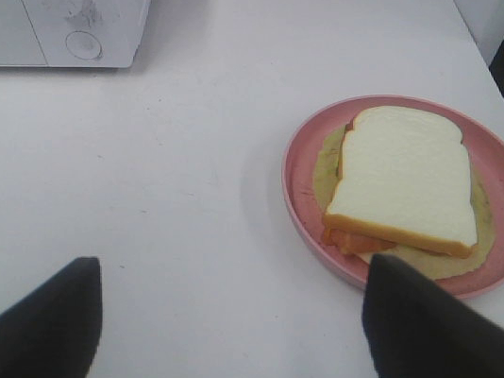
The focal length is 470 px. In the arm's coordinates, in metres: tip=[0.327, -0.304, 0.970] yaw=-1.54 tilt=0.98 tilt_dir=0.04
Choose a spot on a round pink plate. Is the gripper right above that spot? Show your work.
Round pink plate: pixel (299, 185)
Going straight down, the gripper lands: below the image
Offset right in the image: about 0.063 m
Offset up in the image: about 0.187 m
Image right, in the arm's axes = (cos(yaw), sin(yaw)) = (cos(-1.54), sin(-1.54)) = (0.031, -1.000)
Image up, in the arm's axes = (-sin(yaw), cos(yaw)) = (1.000, 0.031)
Move = offset right * image right + offset up * image up = 0.063 * (0.031, -1.000) + 0.187 * (1.000, 0.031) = (0.189, -0.057) m
Goal = tip + move = (0.327, -0.304) + (0.189, -0.057) = (0.516, -0.361) m
Length of the move = sqrt(0.189^2 + (-0.057)^2) = 0.197 m
Lined up (within 0.02 m)? 0.197 >= 0.02, so no
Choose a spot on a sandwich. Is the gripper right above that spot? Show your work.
Sandwich: pixel (405, 182)
Going straight down, the gripper lands: below the image
Offset right in the image: about 0.137 m
Offset up in the image: about 0.160 m
Image right, in the arm's axes = (cos(yaw), sin(yaw)) = (cos(-1.54), sin(-1.54)) = (0.031, -1.000)
Image up, in the arm's axes = (-sin(yaw), cos(yaw)) = (1.000, 0.031)
Move = offset right * image right + offset up * image up = 0.137 * (0.031, -1.000) + 0.160 * (1.000, 0.031) = (0.164, -0.132) m
Goal = tip + move = (0.327, -0.304) + (0.164, -0.132) = (0.491, -0.436) m
Length of the move = sqrt(0.164^2 + (-0.132)^2) = 0.211 m
Lined up (within 0.02 m)? 0.211 >= 0.02, so no
